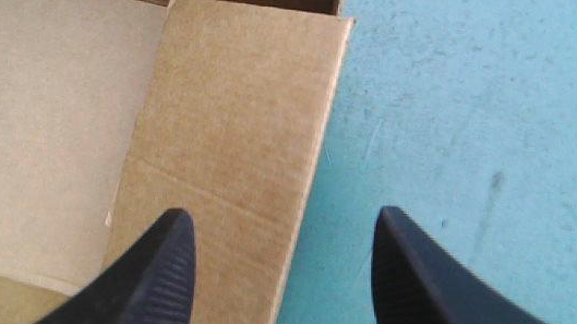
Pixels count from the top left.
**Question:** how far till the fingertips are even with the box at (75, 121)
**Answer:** 0.190 metres

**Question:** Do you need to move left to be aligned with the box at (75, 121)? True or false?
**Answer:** true

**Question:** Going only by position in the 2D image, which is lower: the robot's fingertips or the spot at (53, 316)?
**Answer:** the spot at (53, 316)

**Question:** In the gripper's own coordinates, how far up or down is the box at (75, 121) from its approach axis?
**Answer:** down by 0.048 metres

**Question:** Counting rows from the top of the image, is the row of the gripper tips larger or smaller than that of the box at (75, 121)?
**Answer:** larger

